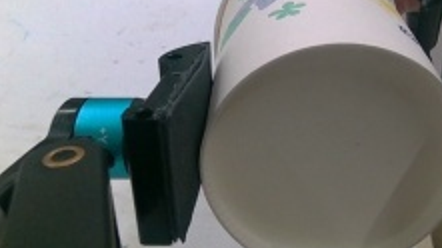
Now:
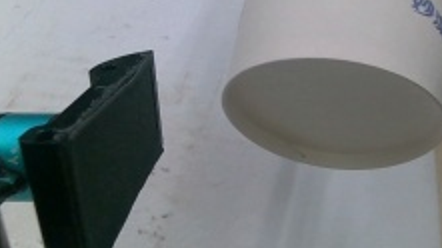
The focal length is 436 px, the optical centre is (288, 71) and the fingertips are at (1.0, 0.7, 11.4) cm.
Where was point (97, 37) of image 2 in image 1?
[53, 103]
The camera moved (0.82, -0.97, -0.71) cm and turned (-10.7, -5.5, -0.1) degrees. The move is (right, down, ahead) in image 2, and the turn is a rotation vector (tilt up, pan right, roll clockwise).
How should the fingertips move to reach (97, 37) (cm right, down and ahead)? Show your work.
Same point in image 1: (53, 103)
Lens distortion: small, but the point shifts too little to triangulate reliably
Depth ≈ 31.3 cm
Right of the camera = (x - centre x) × depth / focal length = (97 - 288) × 31.3 / 436 = -13.7 cm
Down from the camera = (y - centre y) × depth / focal length = (37 - 71) × 31.3 / 436 = -2.4 cm
From the fingertips = (right, down, depth) - fingertips = (-13.7, -2.4, 31.3) - (1.0, 0.7, 11.4) = (-14.7, -3.1, 19.9) cm
Between the fingers? no
